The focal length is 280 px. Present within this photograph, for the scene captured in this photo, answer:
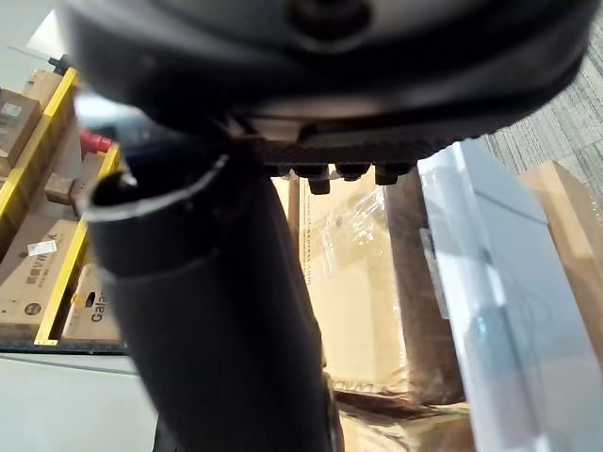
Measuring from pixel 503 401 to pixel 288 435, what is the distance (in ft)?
0.273

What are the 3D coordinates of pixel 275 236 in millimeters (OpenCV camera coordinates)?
(-7, 1, 63)

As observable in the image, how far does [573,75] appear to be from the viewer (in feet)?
0.161

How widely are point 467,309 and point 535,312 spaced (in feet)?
0.156

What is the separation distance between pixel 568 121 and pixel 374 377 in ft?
2.525

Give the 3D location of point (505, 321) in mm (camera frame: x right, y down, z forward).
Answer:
(79, 36, 114)

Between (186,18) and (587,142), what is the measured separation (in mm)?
802

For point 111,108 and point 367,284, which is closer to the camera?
point 111,108

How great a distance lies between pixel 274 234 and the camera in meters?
0.063

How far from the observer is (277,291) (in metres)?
0.061

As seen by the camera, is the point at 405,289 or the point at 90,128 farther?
the point at 405,289

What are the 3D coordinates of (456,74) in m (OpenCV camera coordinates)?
(0.023, -0.024, 0.043)

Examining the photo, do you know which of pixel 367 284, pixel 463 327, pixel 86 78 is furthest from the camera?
pixel 367 284

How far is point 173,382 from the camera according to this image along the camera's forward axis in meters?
0.054

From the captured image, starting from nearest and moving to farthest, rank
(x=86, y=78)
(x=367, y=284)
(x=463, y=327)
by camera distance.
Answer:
(x=86, y=78), (x=463, y=327), (x=367, y=284)

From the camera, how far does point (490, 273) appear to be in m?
0.123

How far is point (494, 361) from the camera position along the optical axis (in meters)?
0.105

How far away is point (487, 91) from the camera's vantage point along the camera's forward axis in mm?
46

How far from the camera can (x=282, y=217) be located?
0.229 feet

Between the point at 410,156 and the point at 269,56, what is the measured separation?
37 millimetres

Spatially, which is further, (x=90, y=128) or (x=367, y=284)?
(x=367, y=284)

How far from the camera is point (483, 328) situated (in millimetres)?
110

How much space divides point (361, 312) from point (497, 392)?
0.065m
